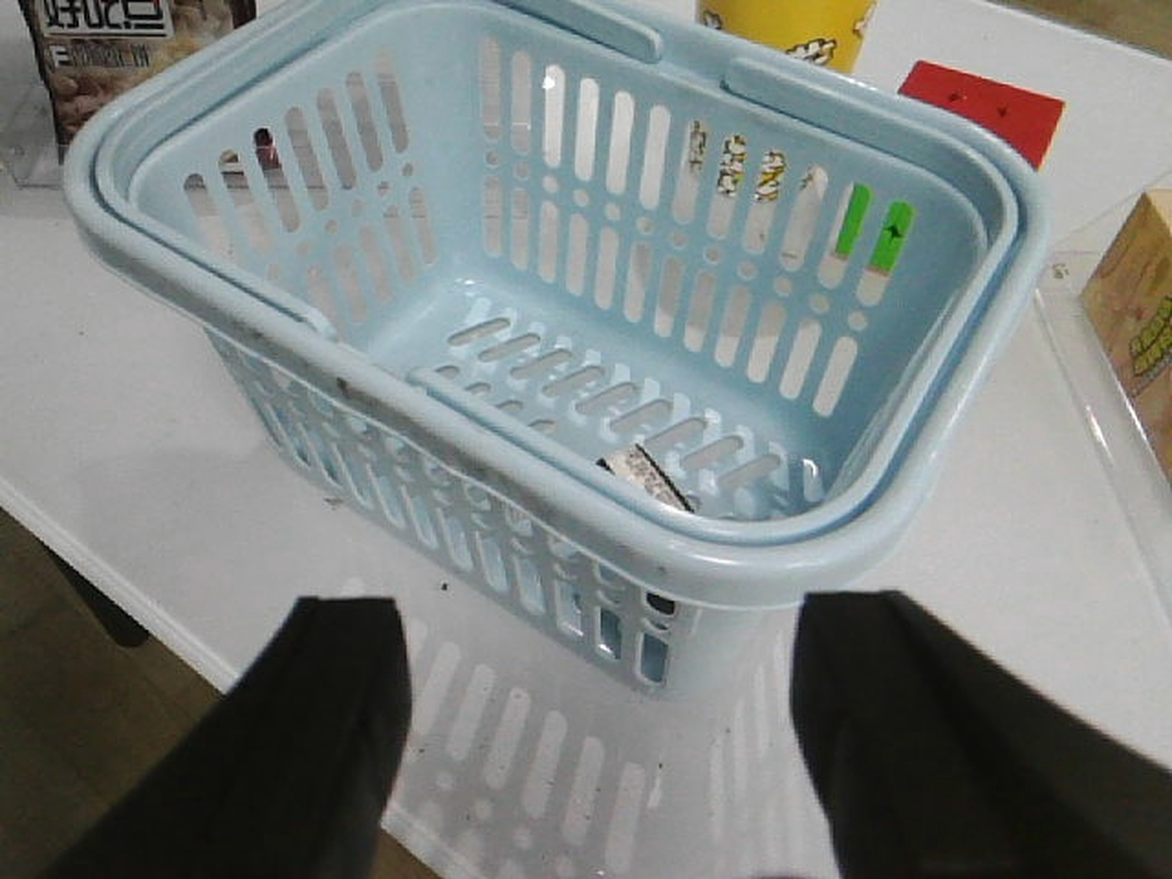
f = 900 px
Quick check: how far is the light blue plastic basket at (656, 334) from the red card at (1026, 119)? Around 24.2 cm.
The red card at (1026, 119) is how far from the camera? Around 50.9 cm.
